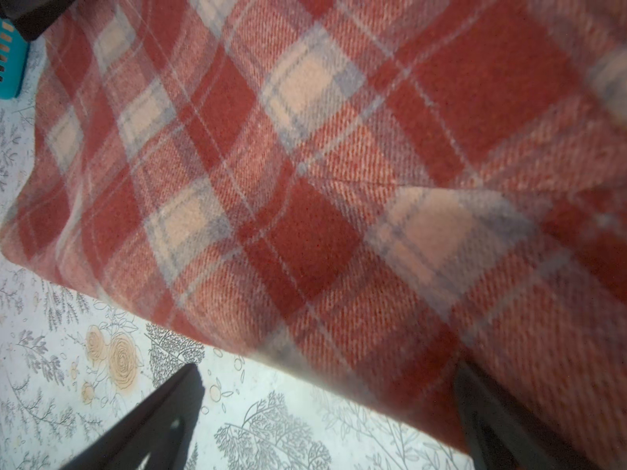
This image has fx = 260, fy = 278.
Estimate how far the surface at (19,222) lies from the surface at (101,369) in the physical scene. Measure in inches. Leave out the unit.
6.4
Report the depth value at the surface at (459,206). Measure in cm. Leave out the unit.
8.7
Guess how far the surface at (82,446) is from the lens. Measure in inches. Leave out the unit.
9.3
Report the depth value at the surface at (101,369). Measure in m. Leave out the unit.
0.228
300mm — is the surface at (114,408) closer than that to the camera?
Yes.
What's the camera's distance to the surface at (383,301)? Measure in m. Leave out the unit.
0.102
